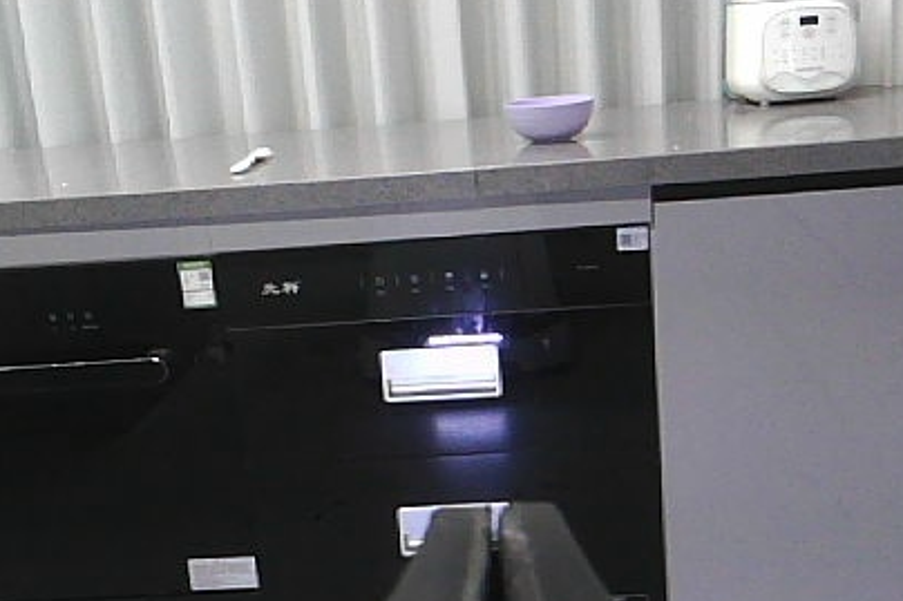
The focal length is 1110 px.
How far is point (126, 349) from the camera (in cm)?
151.8
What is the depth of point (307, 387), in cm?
152.4
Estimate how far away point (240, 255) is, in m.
1.473
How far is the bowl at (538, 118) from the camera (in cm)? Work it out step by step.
True span ~ 11.4 cm
Edge pixels: (508, 118), (588, 118)
Span in the image = 588 - 508 = 80 px
Distance from the camera = focal length * true span / span in the image = 1110 * 11.4 / 80 = 158.2 cm
